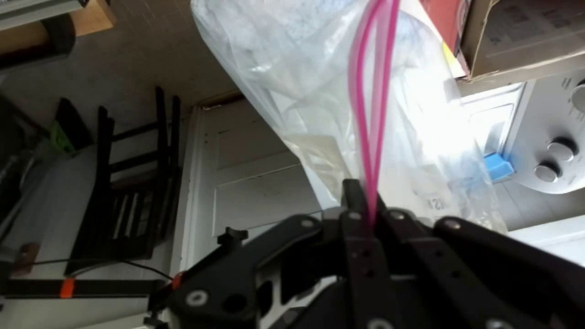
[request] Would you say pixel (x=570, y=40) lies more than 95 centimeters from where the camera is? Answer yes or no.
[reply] no
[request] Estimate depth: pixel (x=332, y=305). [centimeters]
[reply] 8.5
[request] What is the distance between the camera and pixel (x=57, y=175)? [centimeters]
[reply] 178.7
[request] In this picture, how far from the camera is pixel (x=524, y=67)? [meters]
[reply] 0.381
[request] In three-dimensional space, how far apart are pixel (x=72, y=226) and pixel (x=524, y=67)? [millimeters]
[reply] 1772
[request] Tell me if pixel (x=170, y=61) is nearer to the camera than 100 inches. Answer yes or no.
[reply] yes
